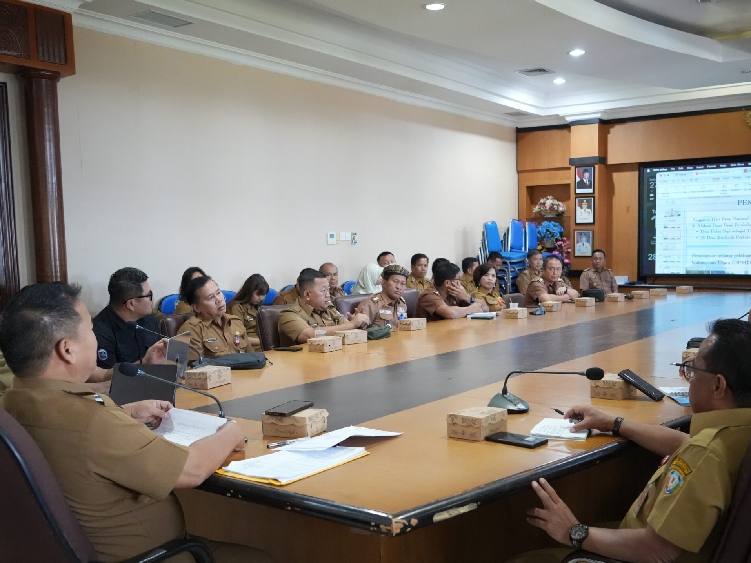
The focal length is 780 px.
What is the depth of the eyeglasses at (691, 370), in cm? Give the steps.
Endpoints: (671, 364), (711, 372)
True size ≈ 11.0 cm
Size in pixels = √((711 - 671)² + (372 - 364)²) = 41 px
Depth = focal length × true size / size in pixels = 780 × 11.0 / 41 = 209.3 cm
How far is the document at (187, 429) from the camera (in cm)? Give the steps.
Endpoints: (154, 432), (229, 419)
True size ≈ 20.9 cm
Size in pixels = √((229 - 154)² + (432 - 419)²) = 76 px
Depth = focal length × true size / size in pixels = 780 × 20.9 / 76 = 214.5 cm
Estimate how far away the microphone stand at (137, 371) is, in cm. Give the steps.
Endpoints: (119, 364), (222, 408)
True size ≈ 34.9 cm
Size in pixels = √((222 - 119)² + (408 - 364)²) = 112 px
Depth = focal length × true size / size in pixels = 780 × 34.9 / 112 = 243.1 cm
